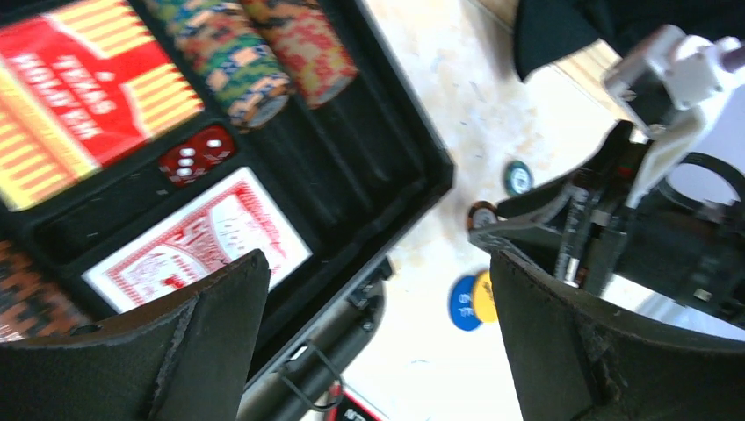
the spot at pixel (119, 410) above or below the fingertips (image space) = Below.
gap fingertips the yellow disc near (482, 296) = 0.221 metres.
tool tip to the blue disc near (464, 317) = 0.213 metres.
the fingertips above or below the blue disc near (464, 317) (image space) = Above.
